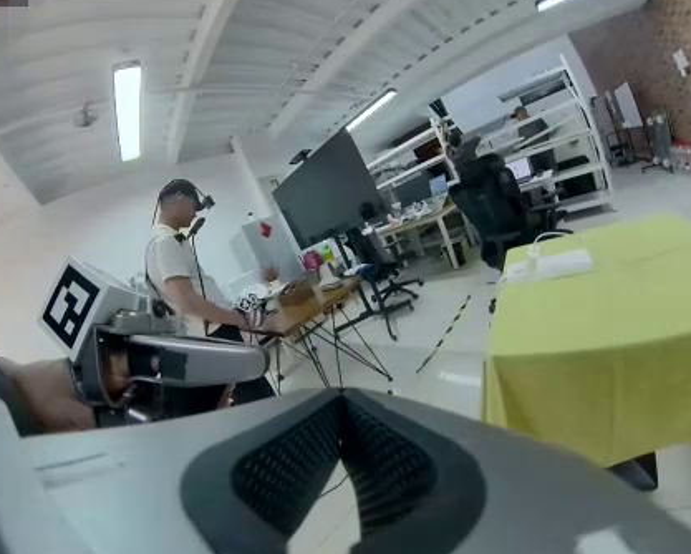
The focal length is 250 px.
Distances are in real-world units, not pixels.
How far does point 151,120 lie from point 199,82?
85.6 cm

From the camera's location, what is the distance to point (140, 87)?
3.637ft

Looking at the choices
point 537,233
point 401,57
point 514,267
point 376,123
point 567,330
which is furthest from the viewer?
point 376,123

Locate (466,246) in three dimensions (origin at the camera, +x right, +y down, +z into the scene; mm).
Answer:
(1770, -440, 3433)

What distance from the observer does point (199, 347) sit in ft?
0.53

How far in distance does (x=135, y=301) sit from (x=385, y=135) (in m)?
5.45

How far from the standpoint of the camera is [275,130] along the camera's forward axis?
128.65 inches

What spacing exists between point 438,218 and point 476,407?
7.364 ft

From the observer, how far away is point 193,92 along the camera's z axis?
1.67 meters

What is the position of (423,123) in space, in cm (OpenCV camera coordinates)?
(162.5, -318.6, 457.4)

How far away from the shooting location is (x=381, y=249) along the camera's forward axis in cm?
260.9

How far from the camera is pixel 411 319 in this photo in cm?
229.3

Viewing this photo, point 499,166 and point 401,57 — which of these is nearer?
point 499,166

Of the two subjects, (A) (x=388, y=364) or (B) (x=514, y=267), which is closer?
(B) (x=514, y=267)

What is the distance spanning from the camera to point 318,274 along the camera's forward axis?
3191 millimetres

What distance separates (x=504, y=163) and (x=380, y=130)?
338.2 centimetres

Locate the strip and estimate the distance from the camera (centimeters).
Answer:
(550, 262), 53.9 centimeters

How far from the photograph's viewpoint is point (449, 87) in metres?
3.22
